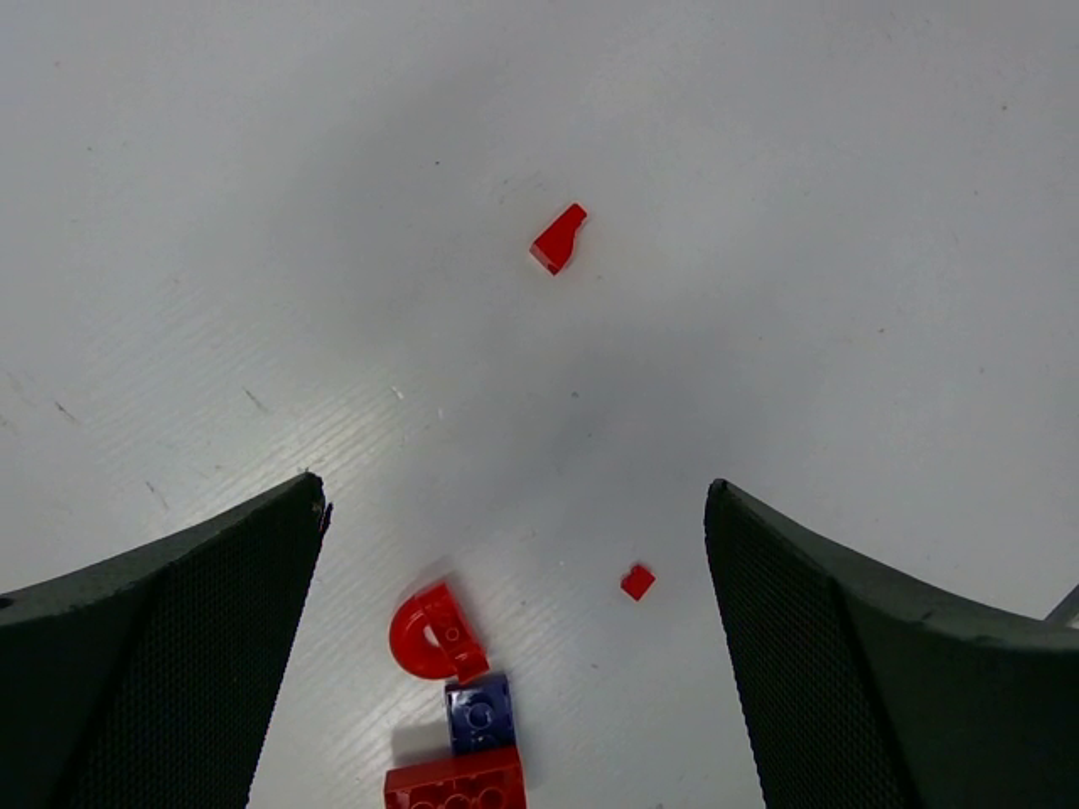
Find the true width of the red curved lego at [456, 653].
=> 1.6 in
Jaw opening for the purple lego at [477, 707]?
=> 1.2 in
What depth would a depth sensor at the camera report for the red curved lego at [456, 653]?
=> 12.6 in
